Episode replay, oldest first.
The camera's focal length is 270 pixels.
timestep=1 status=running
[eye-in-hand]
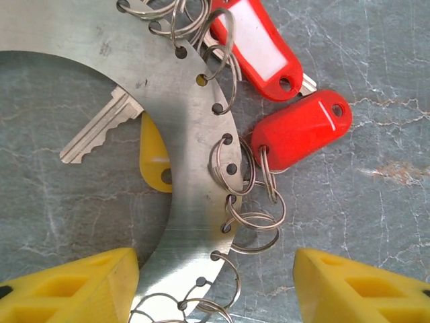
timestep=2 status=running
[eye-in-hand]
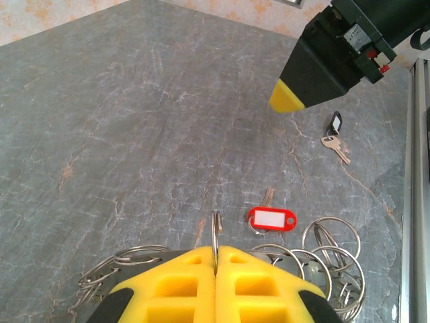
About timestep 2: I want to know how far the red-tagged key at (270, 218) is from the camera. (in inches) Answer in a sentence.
I'd say 10.5 inches.
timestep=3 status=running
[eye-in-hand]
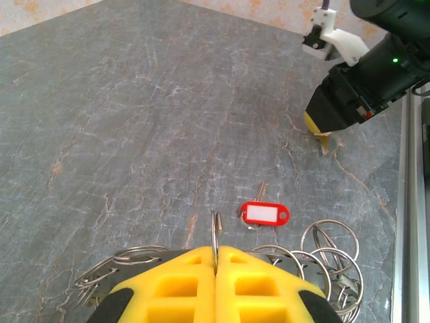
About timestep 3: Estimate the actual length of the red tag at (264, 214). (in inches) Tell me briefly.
Roughly 2.0 inches.
